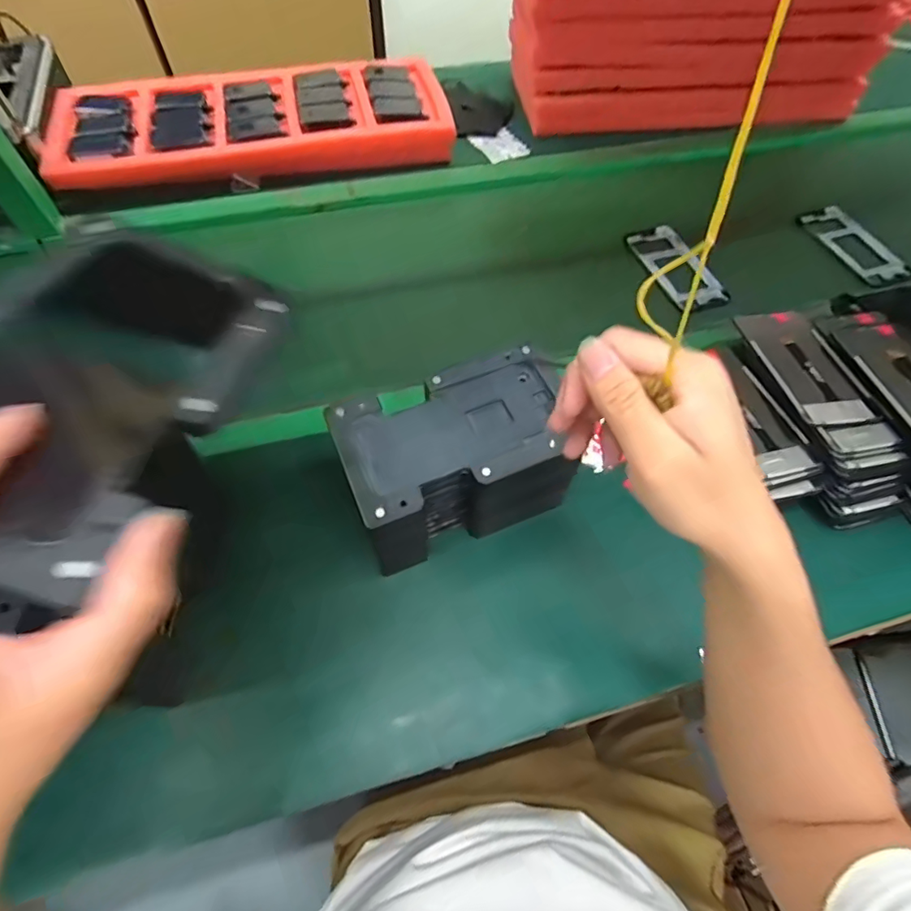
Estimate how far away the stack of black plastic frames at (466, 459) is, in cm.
43.4
